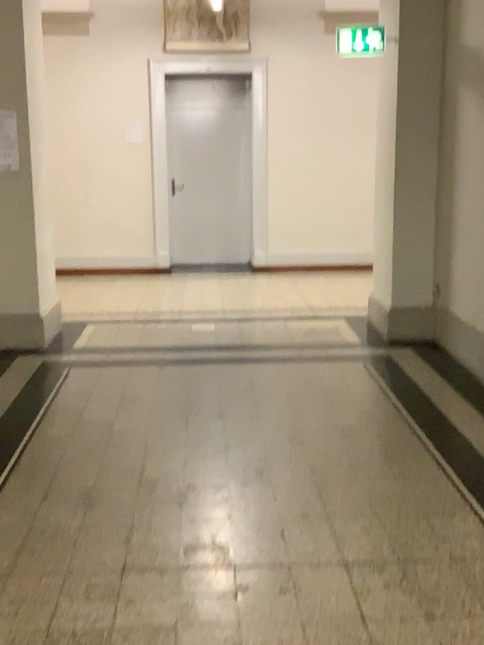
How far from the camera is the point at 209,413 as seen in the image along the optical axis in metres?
4.96

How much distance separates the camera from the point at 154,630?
2.86m

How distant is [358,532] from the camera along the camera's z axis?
3575mm

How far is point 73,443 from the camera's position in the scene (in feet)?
15.0

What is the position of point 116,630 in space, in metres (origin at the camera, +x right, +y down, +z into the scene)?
(-0.39, 0.97, 2.87)

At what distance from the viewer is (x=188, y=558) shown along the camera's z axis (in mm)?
3360

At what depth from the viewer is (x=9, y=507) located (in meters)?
3.82

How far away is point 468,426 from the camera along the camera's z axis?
15.1 ft

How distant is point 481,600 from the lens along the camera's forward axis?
3.04m

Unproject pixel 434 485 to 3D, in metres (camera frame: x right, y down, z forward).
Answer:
(0.85, 0.72, 4.03)

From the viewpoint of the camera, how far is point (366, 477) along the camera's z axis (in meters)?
4.13
